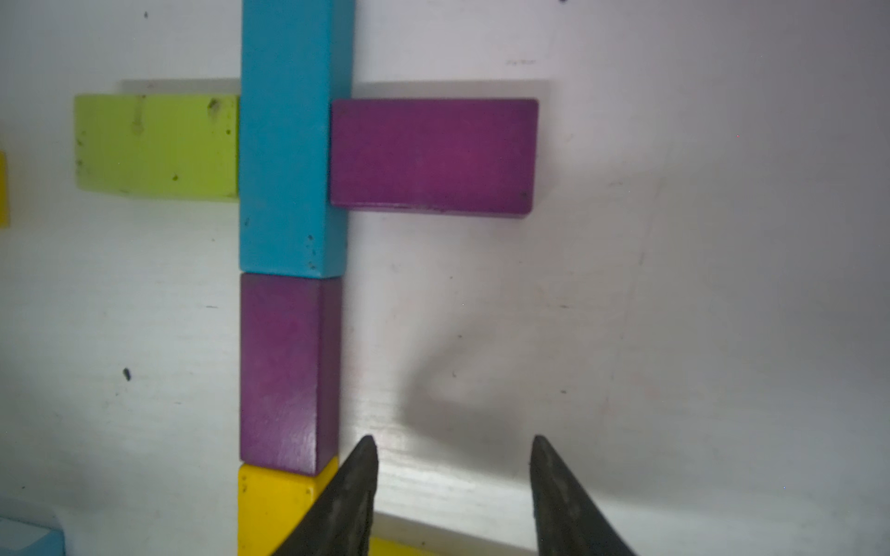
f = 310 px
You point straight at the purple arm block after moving 0.5 cm to the left and 7.7 cm up.
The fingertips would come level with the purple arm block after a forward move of 3.0 cm.
